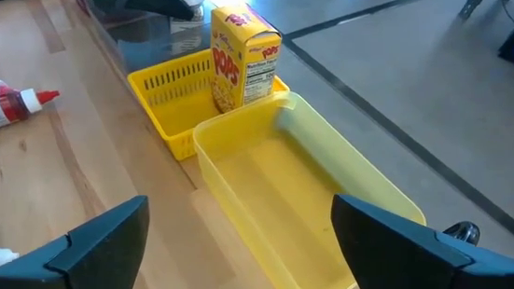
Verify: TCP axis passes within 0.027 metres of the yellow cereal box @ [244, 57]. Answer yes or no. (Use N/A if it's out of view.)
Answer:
no
